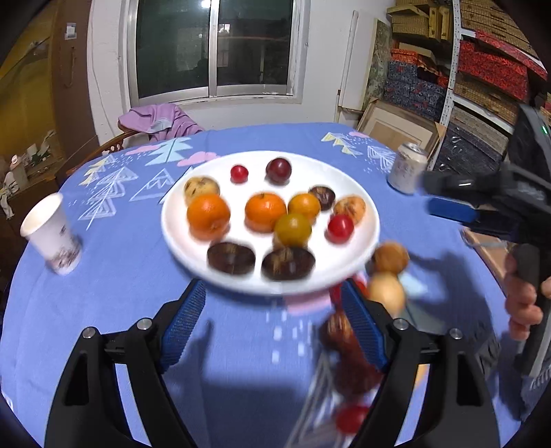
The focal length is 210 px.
The purple cloth at (158,121) sits 32.2 inches from the camera.
Between the spot at pixel (217,347) and the drink can at (406,167), the one closer to the camera is the spot at pixel (217,347).
Along the optical axis, the dark plum at (278,170) is offset behind the white plate at (367,238) by 3.3 inches.
The depth at the spot at pixel (143,187) is 12.2 inches.
Given the spot at pixel (420,146) and the spot at pixel (178,143), the farther one from the lens is the spot at pixel (420,146).
The additional distance from the camera to the spot at pixel (261,209), beyond the spot at pixel (229,379), is 3.4 inches.
The spot at pixel (231,332) sits 6.2 inches from the camera.
